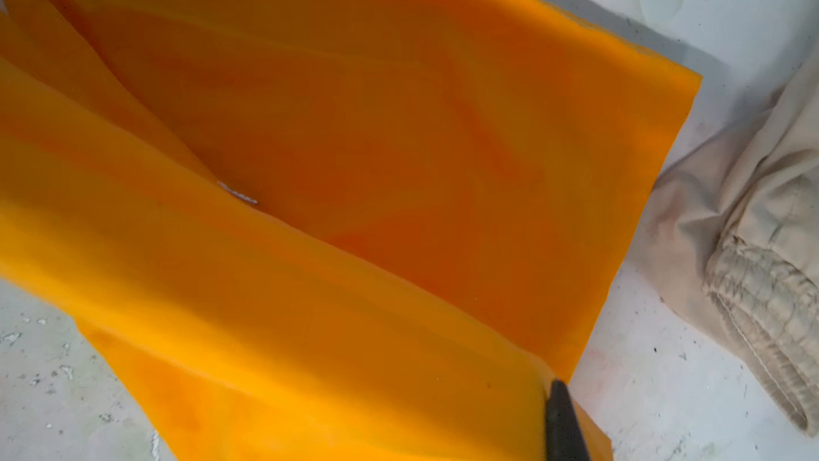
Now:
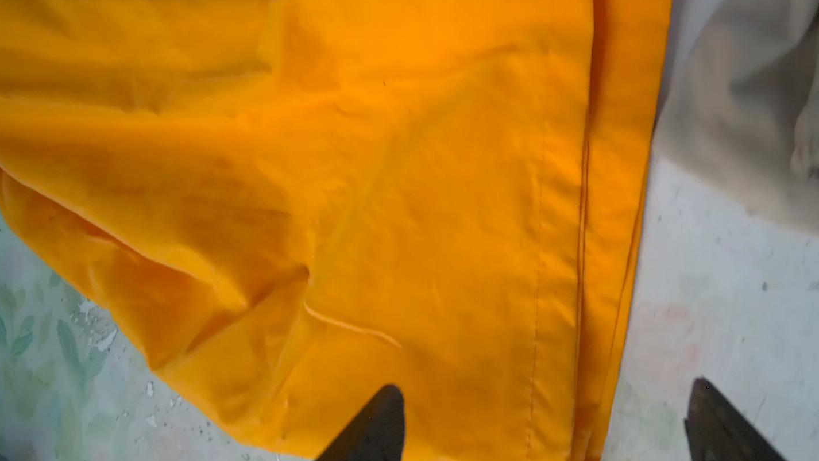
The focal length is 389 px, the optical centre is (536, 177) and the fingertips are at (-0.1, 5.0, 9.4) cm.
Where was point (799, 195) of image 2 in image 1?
[695, 301]
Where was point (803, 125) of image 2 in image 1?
[712, 265]
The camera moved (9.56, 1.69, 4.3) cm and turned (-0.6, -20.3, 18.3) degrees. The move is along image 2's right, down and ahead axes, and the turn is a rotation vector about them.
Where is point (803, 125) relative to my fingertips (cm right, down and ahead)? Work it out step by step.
In image 1: (712, 265)
Lens distortion: small
With the camera's turn undone = (712, 265) rotated by (0.6, 20.3, -18.3) degrees = (944, 183)
Disparity in x = 944 - 803 = 141 px
Pixels from centre = 944 - 536 = 408 px
Depth = (focal length · move right - pixels from centre · move ahead) / disparity = (389 · 9.56 - 408 · 4.3) / 141 = (3718.84 - 1754.4) / 141 = 1964.44 / 141 = 13.9 cm
Right of the camera = (x - centre x) · depth / focal length = (803 - 536) · 13.9 / 389 = 9.5 cm
Down from the camera = (y - centre y) · depth / focal length = (125 - 177) · 13.9 / 389 = -1.9 cm
Offset = (right, down, depth) - fingertips = (9.5, -1.9, 13.9) - (-0.1, 5.0, 9.4) = (9.6, -6.9, 4.5) cm
Between the fingers? no
